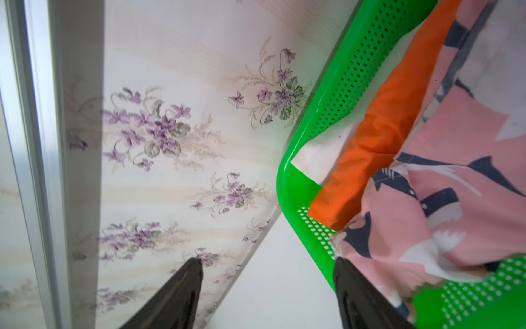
Looking down the gripper's axis, the fingertips are behind the garment at [439, 222] by 6 cm.
In the wrist camera frame, the gripper points at the green basket at [364, 41] by going up.
The left/right gap between the gripper fingers and the green basket at [364, 41] measures 13 cm right.
In this image, the garment at [439, 222] sits on the gripper's right.
